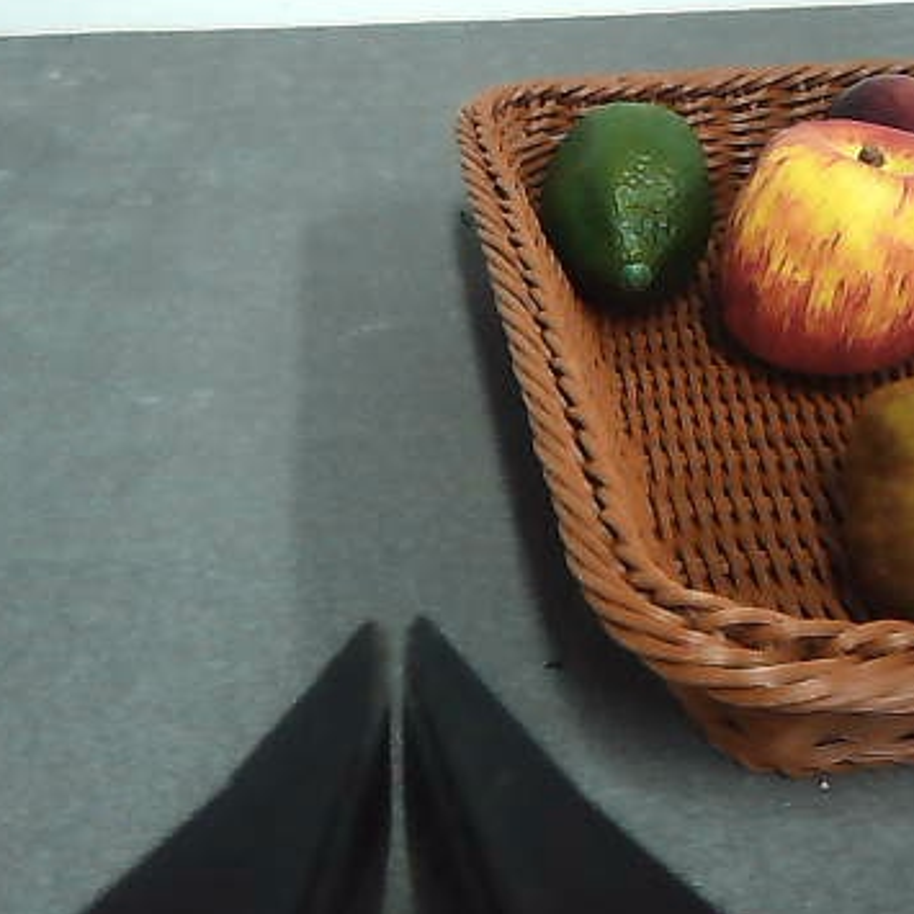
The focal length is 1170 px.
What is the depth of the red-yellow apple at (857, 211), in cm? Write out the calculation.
Real span ≈ 7.4 cm
Edges: (826, 371), (875, 123)
Span in pixels = sqrt((875 - 826)^2 + (371 - 123)^2) = 253 px
Distance = focal length * real span / span in pixels = 1170 * 7.4 / 253 = 34.2 cm
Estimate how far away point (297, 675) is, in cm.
27.1
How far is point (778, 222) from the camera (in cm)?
32.4
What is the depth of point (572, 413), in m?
0.254
